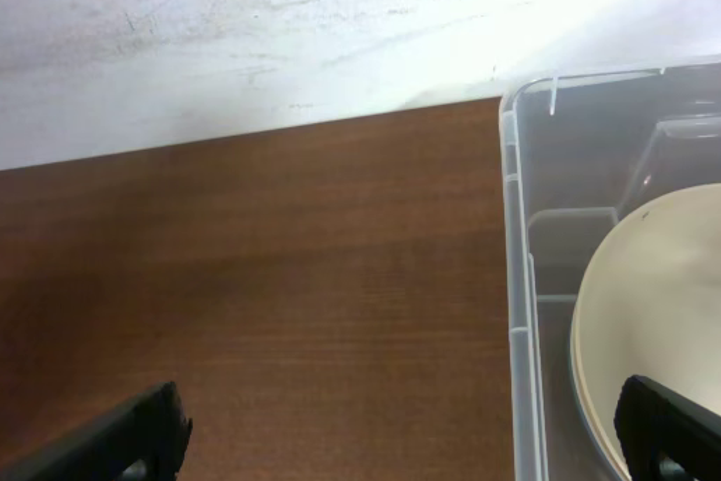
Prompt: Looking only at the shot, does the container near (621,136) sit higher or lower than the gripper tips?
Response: higher

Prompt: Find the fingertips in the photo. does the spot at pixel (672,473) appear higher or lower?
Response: lower

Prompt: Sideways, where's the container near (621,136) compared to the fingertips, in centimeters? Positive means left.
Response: -14

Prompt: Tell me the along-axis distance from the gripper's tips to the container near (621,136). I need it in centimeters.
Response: 22

